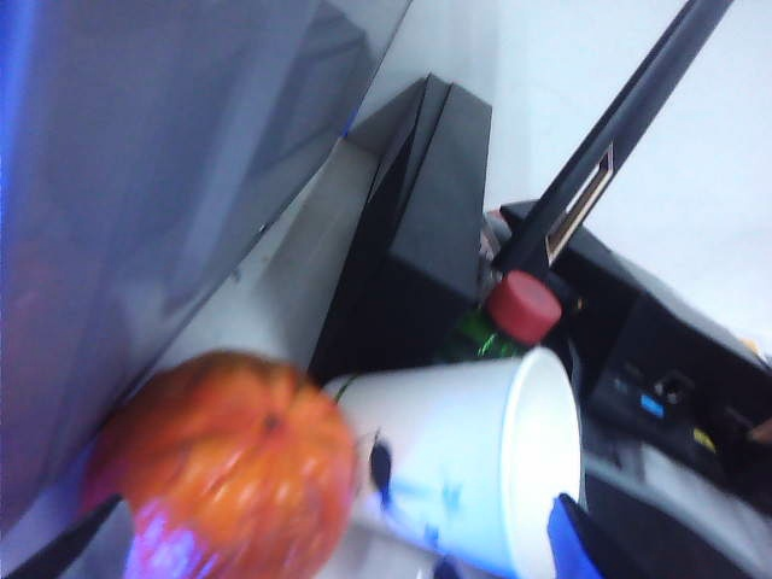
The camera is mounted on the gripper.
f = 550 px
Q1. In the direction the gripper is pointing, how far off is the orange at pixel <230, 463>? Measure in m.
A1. Roughly 0.030 meters.

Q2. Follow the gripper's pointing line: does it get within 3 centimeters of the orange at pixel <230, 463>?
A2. No.

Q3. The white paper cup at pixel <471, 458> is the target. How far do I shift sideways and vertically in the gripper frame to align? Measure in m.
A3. Right: 0.031 meters, then down: 0.045 meters.

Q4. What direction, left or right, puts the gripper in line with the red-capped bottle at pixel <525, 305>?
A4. Right.

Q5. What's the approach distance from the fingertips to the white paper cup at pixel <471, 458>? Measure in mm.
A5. Roughly 49 millimeters.

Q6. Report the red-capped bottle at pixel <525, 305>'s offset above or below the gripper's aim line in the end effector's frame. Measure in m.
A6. Down: 0.040 meters.

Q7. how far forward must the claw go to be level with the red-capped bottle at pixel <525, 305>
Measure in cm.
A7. Roughly 12.3 centimeters.

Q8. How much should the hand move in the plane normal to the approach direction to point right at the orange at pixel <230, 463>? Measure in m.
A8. Left: 0.032 meters, then down: 0.026 meters.

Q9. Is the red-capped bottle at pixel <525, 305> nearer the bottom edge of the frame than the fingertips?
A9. No.

